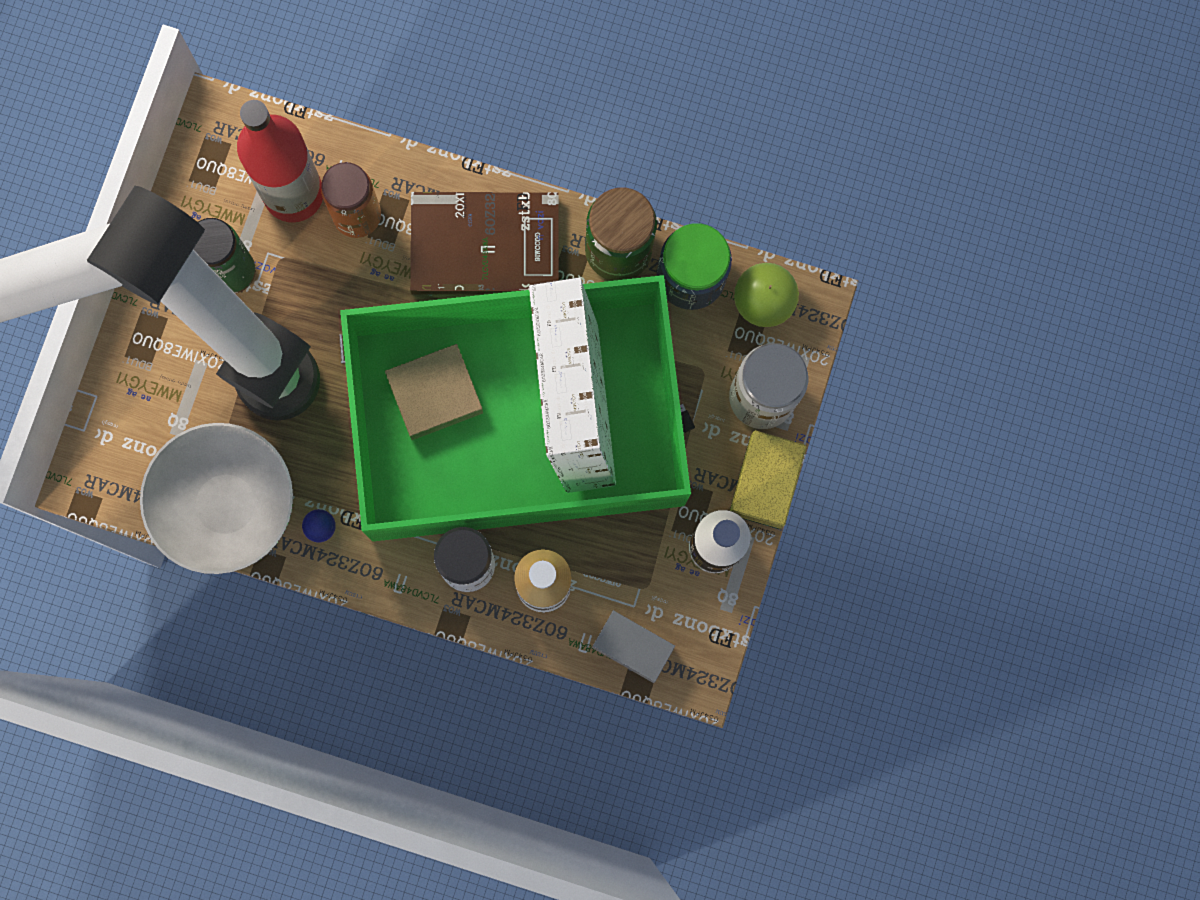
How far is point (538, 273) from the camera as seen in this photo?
89.81 inches

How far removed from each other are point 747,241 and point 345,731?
1028 millimetres

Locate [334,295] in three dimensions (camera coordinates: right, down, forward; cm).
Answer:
(-32.7, -19.0, 229.3)

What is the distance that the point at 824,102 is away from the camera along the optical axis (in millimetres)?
3113

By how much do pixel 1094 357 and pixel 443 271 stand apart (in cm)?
127.2

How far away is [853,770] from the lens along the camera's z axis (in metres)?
2.947

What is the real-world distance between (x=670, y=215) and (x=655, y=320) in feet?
2.682

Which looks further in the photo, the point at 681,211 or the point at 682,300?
the point at 681,211

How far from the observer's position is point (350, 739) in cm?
293.8

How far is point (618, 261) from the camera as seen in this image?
2202 mm

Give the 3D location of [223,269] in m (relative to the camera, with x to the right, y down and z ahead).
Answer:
(-0.440, -0.211, 2.174)

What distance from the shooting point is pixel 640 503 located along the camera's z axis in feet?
7.155

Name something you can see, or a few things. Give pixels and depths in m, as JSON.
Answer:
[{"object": "block", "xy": [633, 646], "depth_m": 2.195}, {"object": "jar", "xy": [694, 266], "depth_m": 2.200}]

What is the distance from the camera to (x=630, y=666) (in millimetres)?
2191

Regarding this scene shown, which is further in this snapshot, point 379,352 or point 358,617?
point 358,617

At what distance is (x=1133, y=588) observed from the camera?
3.001 m

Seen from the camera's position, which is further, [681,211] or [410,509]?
[681,211]

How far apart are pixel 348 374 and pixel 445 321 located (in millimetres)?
161
